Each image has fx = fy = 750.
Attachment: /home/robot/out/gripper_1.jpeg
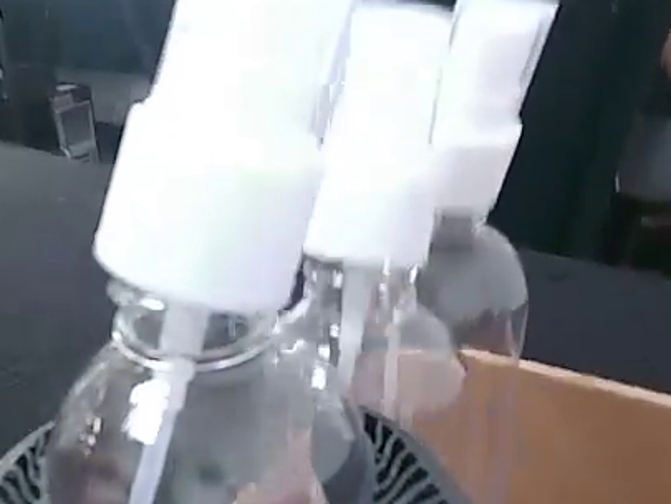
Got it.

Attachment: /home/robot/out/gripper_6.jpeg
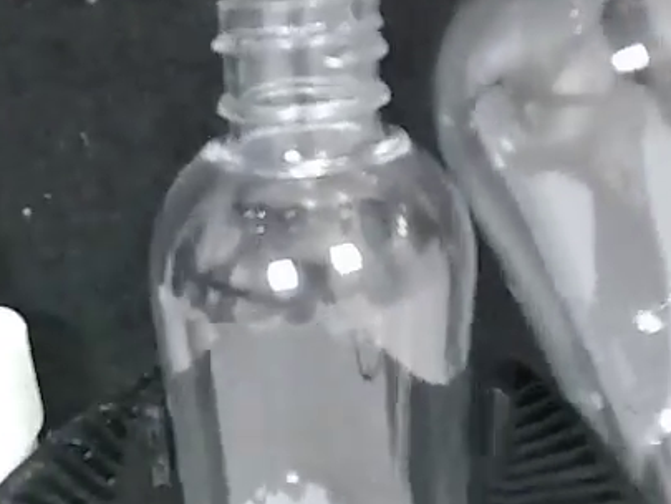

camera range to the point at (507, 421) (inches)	4.3
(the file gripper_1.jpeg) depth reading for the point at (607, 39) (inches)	20.7
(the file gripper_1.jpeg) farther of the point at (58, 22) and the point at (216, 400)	point at (58, 22)
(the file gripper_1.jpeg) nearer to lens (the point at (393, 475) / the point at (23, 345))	point at (393, 475)
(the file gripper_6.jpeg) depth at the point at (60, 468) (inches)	3.9
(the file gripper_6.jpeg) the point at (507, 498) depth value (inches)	3.8
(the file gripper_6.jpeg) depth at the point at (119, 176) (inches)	4.4
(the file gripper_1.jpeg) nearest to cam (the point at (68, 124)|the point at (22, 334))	point at (22, 334)
